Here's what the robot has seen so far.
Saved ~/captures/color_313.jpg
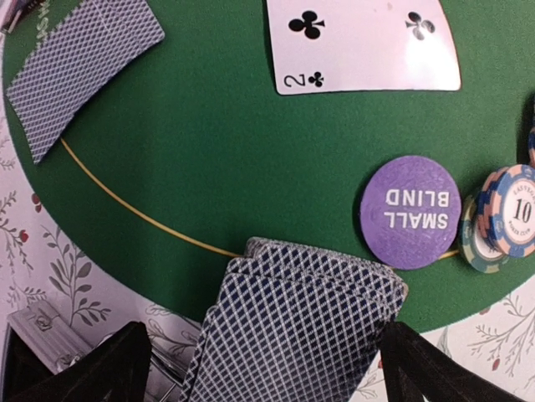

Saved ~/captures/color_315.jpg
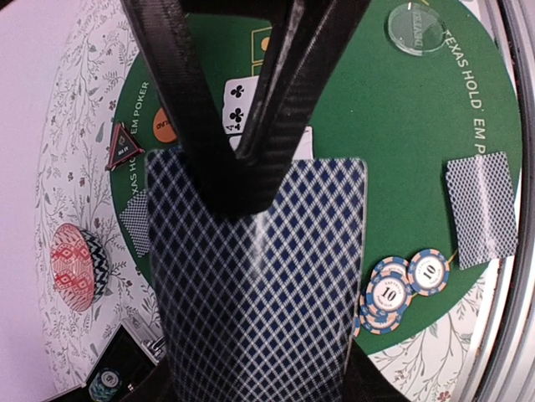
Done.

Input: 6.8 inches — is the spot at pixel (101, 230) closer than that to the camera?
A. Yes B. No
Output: B
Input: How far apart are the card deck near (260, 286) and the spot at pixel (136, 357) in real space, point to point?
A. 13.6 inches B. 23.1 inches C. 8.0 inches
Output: A
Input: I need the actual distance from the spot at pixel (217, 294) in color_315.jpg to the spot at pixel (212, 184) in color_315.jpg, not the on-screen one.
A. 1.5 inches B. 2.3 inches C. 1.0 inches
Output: C
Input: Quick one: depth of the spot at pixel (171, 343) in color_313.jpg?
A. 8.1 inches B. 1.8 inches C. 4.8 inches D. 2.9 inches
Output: C
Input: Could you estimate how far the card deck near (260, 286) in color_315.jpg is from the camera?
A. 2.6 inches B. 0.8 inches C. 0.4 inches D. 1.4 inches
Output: A
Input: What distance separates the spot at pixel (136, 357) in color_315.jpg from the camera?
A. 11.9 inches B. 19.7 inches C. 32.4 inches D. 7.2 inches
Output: A
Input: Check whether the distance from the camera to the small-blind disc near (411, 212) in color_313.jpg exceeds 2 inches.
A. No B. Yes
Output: B
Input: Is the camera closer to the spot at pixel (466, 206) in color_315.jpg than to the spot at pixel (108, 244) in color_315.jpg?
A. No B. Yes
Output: B
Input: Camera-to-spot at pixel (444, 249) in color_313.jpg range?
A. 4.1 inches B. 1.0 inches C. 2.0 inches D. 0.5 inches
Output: A
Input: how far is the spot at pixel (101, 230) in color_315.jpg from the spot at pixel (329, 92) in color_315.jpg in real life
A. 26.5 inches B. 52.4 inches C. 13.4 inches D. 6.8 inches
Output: C
